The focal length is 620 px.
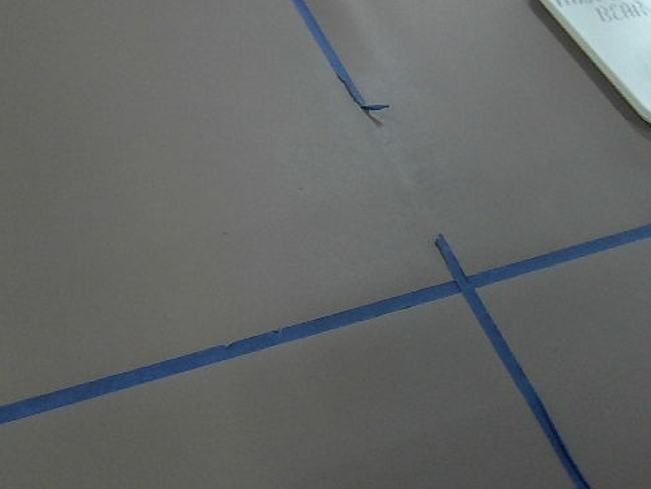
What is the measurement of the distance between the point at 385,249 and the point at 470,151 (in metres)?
0.125

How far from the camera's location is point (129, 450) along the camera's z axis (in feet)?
1.063

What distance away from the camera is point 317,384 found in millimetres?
366

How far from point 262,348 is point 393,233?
13.0 centimetres

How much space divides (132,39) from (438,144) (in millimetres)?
257

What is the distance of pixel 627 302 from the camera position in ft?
1.460

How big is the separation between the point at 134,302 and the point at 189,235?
0.195ft

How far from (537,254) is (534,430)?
13.1cm

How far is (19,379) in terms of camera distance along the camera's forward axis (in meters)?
0.332

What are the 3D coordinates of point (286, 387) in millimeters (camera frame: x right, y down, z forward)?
(-23, 83, 361)

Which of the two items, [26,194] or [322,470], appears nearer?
[322,470]

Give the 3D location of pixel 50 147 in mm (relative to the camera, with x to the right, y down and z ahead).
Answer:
(-190, -67, 421)

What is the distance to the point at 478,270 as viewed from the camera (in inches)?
17.15

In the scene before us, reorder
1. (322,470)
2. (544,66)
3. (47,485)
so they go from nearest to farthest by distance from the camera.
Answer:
(47,485), (322,470), (544,66)

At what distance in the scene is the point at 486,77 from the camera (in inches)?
21.75

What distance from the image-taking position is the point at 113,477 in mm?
315

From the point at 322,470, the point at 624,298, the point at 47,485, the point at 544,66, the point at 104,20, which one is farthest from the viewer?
the point at 544,66

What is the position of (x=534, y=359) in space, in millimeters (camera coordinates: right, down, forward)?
(133, 73, 406)

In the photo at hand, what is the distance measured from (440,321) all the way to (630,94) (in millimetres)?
303

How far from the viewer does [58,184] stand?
0.406 m

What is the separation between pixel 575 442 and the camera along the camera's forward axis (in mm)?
379

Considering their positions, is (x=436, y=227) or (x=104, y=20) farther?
(x=104, y=20)
